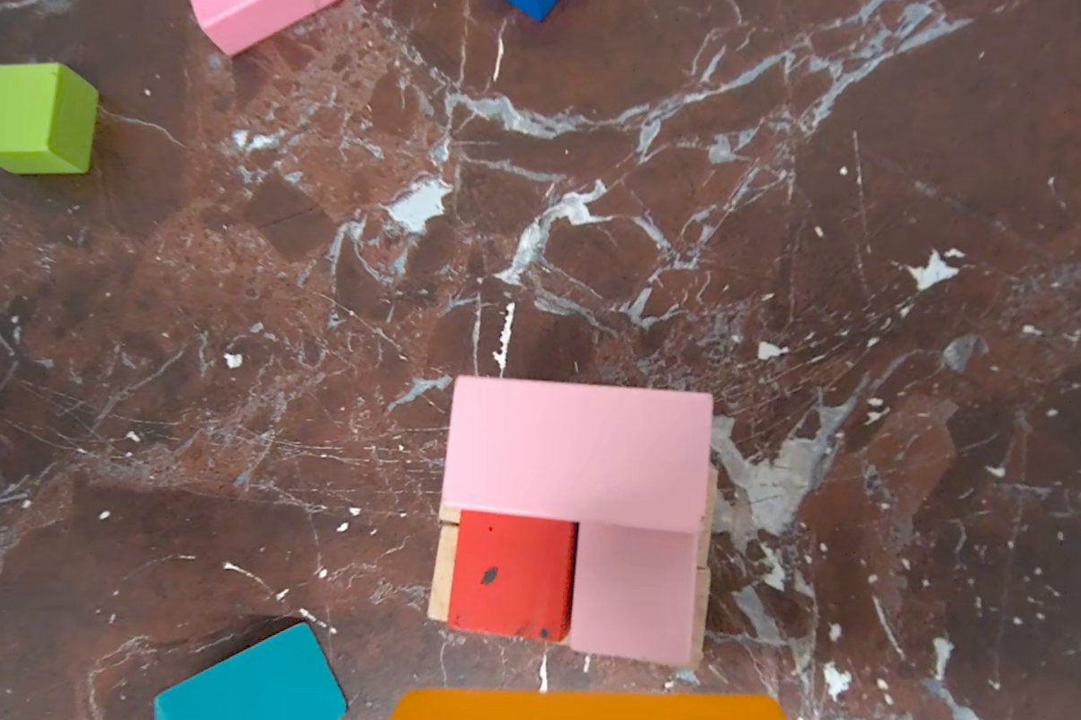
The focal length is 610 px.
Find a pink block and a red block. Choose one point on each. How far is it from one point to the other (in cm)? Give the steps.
Pink block: pixel (558, 451), depth ~ 13.8 cm
Red block: pixel (516, 552), depth ~ 15.2 cm
Difference in the image plane ~ 2.6 cm
Depth difference = 15.2 - 13.8 = 1.4 cm
Distance = sqrt(difference in the image plane**2 + depth difference**2) = sqrt(2.6**2 + 1.4**2) = 3.0 cm
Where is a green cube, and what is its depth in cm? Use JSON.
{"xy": [37, 110], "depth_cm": 20.6}
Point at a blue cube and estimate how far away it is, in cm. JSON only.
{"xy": [258, 706], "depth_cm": 17.3}
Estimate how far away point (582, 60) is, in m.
0.20
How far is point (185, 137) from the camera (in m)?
0.21
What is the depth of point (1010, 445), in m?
0.17
